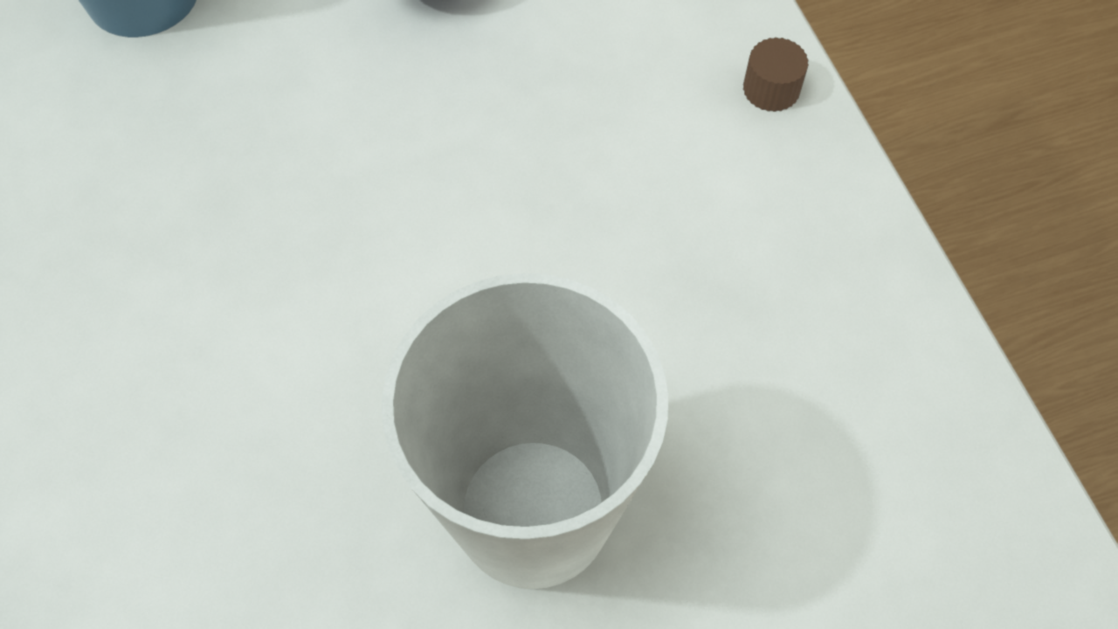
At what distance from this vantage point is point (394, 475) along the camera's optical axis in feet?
1.28

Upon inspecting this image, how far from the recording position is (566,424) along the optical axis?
37.5 cm

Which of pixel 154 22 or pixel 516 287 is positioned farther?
pixel 154 22

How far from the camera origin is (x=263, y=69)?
18.56 inches

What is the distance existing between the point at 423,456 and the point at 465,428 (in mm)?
38

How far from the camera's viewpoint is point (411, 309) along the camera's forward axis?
42.0 cm

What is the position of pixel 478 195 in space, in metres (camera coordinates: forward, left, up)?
(0.443, 0.032, 0.047)

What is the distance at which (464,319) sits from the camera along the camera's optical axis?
318 mm

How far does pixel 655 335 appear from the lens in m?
0.41

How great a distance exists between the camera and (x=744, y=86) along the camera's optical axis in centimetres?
46.4

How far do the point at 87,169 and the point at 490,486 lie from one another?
0.691 ft

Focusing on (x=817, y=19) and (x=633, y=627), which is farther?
(x=817, y=19)

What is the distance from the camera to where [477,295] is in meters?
0.31

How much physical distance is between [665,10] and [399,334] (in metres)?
0.19

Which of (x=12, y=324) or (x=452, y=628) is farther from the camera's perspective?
(x=12, y=324)

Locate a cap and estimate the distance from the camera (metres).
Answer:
[775,74], 0.447 metres

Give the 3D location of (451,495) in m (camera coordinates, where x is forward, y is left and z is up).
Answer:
(0.361, 0.034, -0.058)

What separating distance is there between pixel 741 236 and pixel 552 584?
0.15 m
